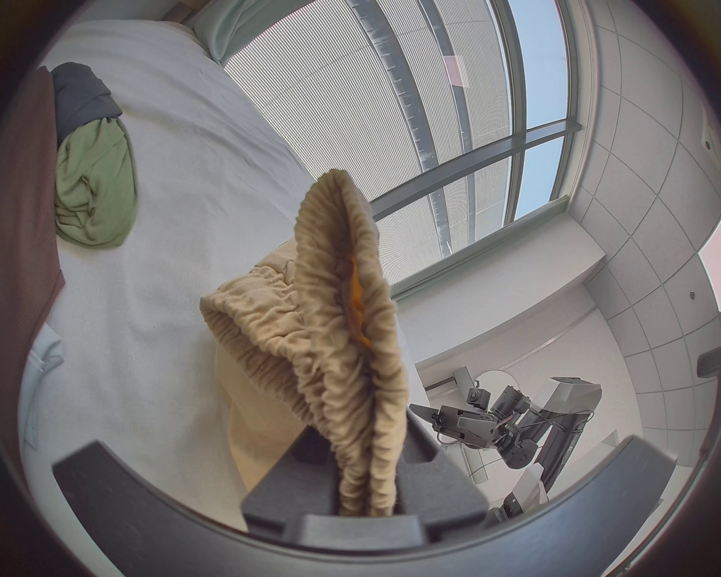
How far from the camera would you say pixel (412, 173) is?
About 1.29 m from the camera.

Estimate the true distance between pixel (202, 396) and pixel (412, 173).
roughly 1.59 m

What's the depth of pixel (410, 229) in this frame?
The depth is 1.61 m.

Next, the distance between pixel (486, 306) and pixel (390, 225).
It comes to 1.29 m.

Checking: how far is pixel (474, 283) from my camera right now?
It's roughly 1.91 m from the lens.

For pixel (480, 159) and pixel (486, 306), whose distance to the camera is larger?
I'd go with pixel (486, 306).

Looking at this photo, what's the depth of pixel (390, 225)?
About 1.52 m from the camera.

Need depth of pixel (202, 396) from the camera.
0.13 m from the camera.

